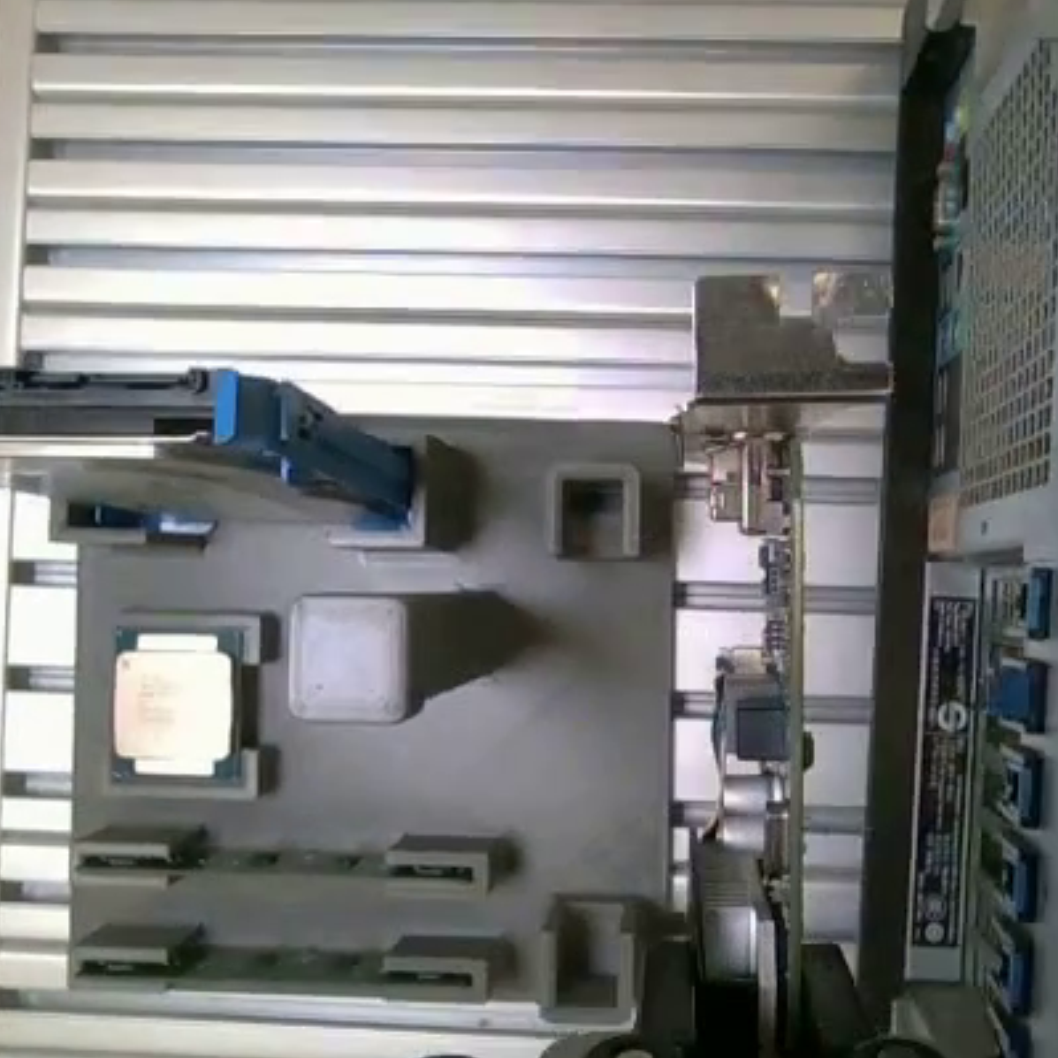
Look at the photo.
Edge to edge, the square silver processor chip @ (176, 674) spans 4.3 cm.
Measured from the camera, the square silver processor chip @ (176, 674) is 36.1 cm away.
